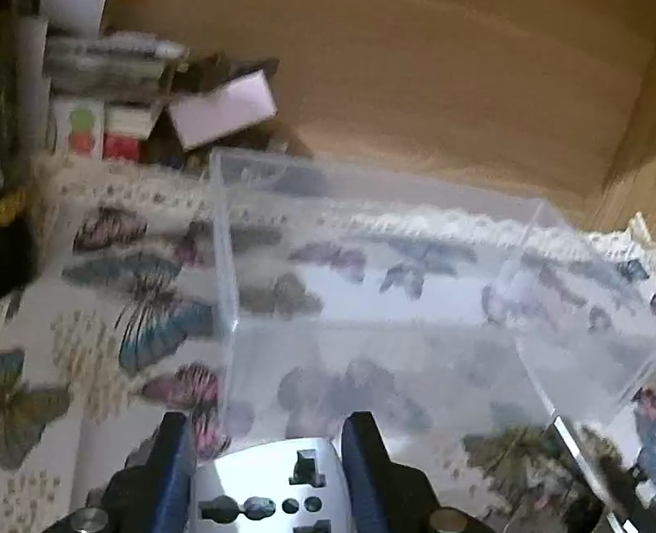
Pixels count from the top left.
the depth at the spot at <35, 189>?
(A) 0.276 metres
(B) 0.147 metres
A
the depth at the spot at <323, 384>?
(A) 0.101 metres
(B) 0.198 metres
B
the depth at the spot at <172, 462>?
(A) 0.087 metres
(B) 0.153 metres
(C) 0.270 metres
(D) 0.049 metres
A
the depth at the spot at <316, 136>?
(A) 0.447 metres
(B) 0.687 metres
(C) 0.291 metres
A
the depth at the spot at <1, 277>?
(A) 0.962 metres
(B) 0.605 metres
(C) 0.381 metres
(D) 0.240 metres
D
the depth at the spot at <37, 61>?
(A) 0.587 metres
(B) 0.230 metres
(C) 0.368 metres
B
